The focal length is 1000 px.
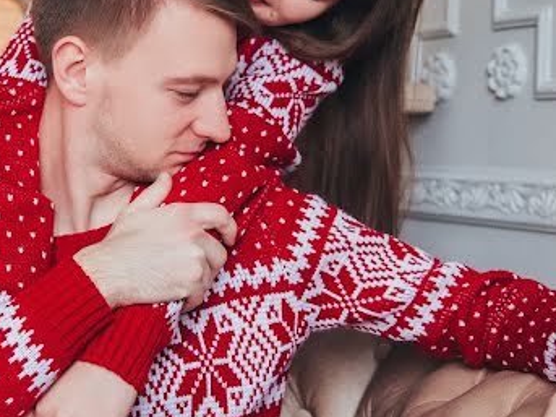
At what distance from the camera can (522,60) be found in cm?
177

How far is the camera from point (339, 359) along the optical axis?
1550mm

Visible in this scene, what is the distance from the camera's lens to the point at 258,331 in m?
1.29

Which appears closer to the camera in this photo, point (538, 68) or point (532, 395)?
point (532, 395)

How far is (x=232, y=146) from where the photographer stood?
132cm

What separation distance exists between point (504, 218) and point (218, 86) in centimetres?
73

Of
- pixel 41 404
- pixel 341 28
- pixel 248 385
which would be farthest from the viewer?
pixel 341 28

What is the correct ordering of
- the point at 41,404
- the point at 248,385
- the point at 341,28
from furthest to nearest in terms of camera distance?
1. the point at 341,28
2. the point at 248,385
3. the point at 41,404

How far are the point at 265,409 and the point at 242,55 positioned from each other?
525mm

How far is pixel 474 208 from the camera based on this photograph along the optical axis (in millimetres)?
1861

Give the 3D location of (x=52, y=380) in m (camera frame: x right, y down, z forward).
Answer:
(-0.23, 0.18, 1.02)

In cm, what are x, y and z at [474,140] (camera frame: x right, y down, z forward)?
(36, -13, 190)

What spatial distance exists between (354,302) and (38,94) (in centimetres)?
50

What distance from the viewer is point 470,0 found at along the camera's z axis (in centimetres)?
192

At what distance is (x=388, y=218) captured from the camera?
165cm

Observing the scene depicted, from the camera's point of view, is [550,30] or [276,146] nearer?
[276,146]

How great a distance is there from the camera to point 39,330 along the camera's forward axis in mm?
1015

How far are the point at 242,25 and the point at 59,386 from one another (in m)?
0.50

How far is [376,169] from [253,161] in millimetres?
341

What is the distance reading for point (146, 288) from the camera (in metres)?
1.09

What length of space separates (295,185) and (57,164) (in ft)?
1.66

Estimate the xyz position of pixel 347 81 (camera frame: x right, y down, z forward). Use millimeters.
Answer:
(111, -205, 1639)

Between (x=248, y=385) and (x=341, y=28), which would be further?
(x=341, y=28)
